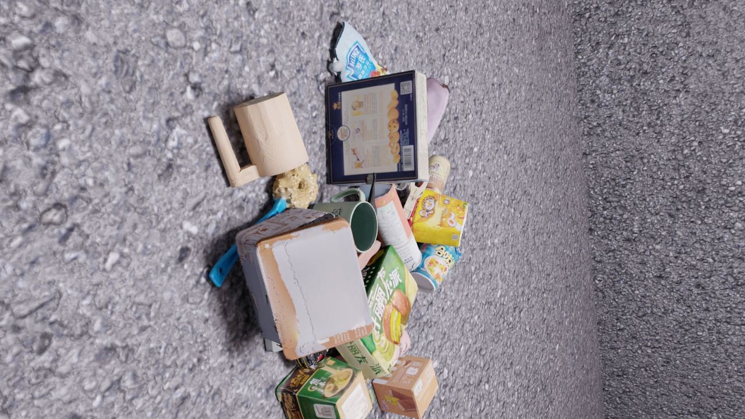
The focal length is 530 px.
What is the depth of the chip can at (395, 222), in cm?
104.4
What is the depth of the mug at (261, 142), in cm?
77.1
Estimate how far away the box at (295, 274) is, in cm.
74.9
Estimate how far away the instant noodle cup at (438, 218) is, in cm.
114.0
